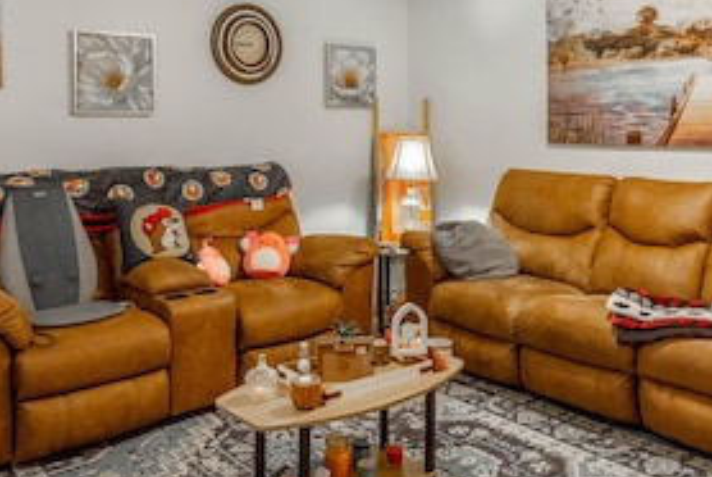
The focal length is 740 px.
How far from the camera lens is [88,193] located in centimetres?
369

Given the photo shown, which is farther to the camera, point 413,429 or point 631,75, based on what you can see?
point 631,75

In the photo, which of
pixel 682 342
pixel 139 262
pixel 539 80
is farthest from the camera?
pixel 539 80

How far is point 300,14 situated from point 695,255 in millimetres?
2768

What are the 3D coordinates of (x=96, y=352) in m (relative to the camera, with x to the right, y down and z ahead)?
(-1.00, 0.42, 3.02)

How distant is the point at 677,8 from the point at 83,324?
3278 mm

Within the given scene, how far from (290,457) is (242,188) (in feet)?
5.39

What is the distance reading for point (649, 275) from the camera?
12.0 feet

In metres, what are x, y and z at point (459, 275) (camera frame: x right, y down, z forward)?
(0.55, 0.18, 3.96)

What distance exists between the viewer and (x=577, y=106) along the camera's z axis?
4.29 meters

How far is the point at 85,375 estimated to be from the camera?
301cm

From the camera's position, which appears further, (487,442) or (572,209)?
(572,209)

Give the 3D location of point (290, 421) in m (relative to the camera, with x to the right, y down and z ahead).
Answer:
(-0.19, 0.53, 2.35)

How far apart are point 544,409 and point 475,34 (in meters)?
2.53

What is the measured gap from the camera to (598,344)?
3.19 metres

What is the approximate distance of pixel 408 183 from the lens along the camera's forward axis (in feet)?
16.3

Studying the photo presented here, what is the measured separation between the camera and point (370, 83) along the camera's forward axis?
5.13m

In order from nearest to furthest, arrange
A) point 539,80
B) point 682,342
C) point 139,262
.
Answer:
point 682,342 < point 139,262 < point 539,80

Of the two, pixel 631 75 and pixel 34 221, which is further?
pixel 631 75

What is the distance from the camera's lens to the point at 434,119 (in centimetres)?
524

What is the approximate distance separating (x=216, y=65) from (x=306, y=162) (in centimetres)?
90

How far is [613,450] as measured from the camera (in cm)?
307

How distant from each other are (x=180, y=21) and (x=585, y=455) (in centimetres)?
304
